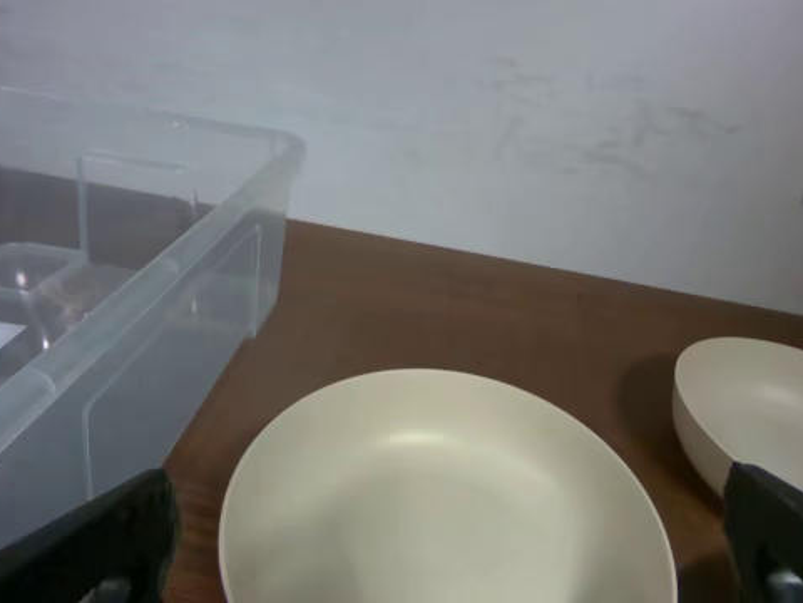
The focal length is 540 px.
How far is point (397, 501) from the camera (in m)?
0.30
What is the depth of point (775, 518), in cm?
7.6
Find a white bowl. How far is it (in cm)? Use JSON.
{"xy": [427, 491], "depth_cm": 30.7}
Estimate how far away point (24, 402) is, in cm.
15.7
